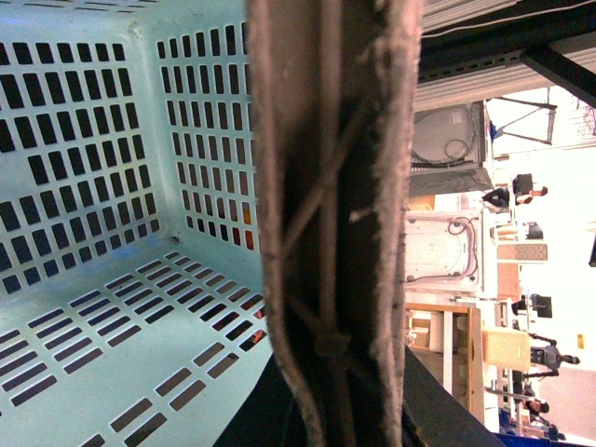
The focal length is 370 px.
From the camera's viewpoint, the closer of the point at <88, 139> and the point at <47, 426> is the point at <47, 426>.
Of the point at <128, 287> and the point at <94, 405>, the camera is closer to the point at <94, 405>.
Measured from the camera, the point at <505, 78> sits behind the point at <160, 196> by 39 cm.
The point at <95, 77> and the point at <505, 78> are 75 cm apart.
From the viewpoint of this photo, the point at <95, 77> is 28 cm away.
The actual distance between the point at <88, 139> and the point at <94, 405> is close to 19 cm.
